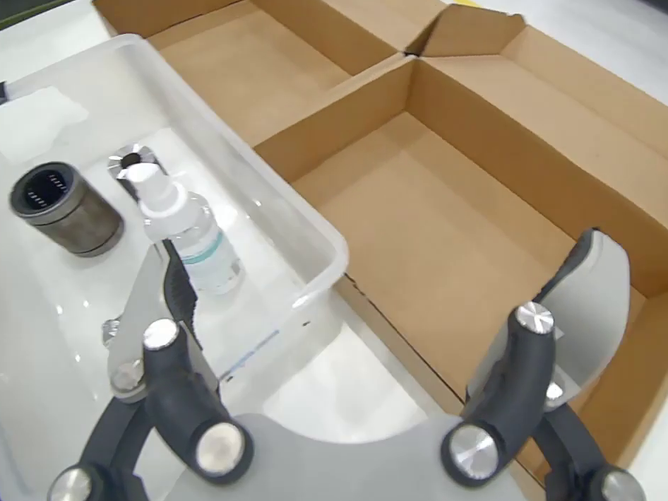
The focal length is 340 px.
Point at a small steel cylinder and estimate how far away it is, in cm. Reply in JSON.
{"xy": [83, 209], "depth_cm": 25.6}
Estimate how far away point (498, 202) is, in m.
0.339
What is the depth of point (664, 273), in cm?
26.7
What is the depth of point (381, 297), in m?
0.281
